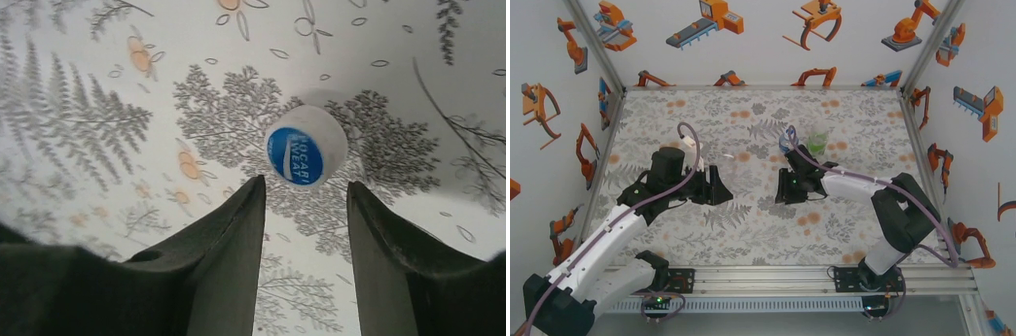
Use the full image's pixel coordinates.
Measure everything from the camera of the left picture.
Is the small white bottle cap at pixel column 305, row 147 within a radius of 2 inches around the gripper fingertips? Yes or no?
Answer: yes
